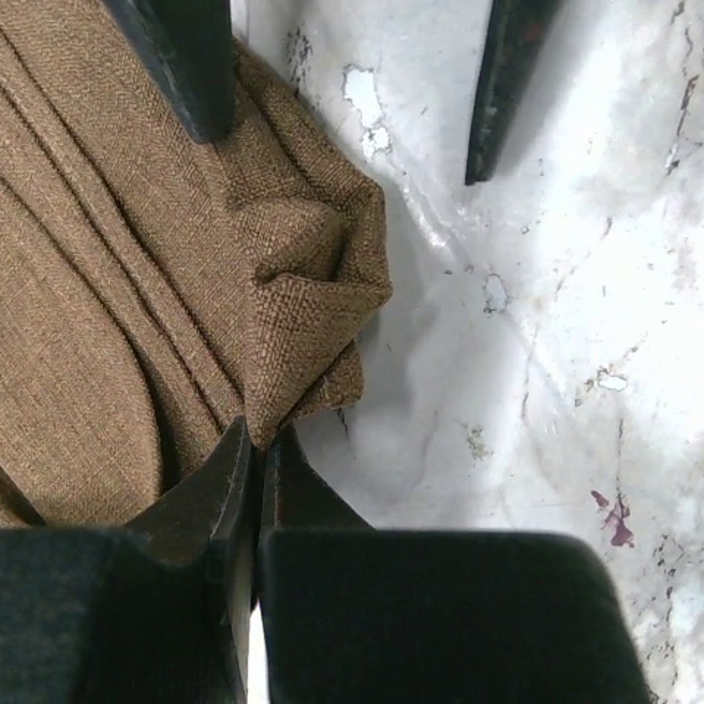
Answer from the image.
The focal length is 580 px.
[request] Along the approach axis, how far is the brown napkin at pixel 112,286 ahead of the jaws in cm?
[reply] 3.4
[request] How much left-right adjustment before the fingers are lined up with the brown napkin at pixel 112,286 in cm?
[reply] 4.2 to the left
